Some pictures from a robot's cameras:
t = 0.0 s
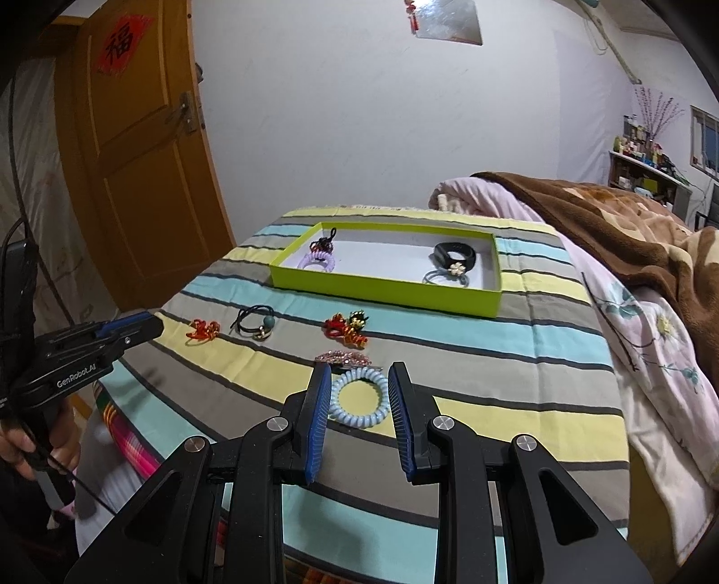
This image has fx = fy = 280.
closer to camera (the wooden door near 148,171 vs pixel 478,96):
wooden door near 148,171
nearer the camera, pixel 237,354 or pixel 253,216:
pixel 237,354
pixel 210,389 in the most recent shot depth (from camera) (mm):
229
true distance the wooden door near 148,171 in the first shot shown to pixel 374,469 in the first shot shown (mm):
1347
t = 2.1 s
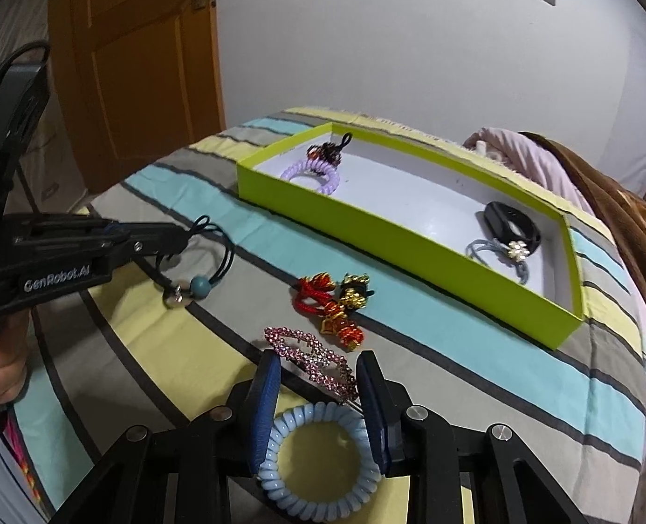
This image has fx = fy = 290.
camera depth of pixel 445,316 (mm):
159
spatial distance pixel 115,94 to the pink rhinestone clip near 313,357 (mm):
1401
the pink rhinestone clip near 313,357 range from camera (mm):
131
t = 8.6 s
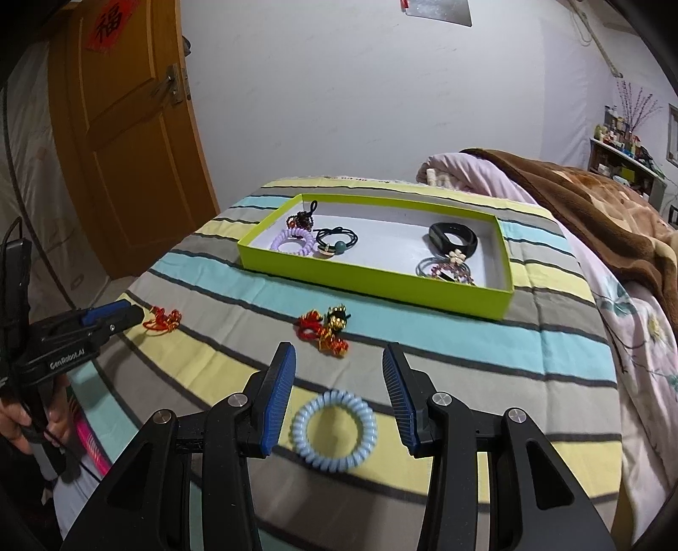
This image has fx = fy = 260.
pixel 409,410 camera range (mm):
74
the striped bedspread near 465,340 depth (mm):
188
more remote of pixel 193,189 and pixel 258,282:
pixel 193,189
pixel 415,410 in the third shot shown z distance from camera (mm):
73
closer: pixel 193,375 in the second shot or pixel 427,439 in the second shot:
pixel 427,439 in the second shot
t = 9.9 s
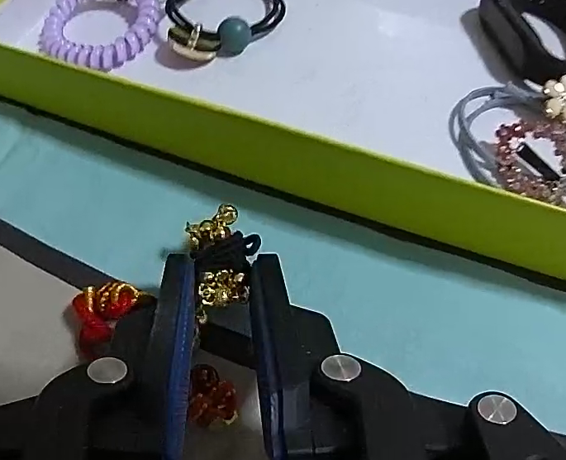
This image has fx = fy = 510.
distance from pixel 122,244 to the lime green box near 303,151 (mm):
60
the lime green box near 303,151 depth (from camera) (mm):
132
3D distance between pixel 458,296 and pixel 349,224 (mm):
39
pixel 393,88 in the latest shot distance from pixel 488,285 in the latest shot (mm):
81
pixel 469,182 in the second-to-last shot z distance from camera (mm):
563
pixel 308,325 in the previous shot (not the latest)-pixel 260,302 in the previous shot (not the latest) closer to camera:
pixel 308,325 in the previous shot (not the latest)
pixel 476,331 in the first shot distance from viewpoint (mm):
255
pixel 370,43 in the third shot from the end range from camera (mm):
941
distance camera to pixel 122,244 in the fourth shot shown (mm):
147
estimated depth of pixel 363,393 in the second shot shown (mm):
98
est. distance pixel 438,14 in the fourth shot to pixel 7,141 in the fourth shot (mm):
187
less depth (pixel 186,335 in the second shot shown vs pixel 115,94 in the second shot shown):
pixel 186,335 in the second shot shown
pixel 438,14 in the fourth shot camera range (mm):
204
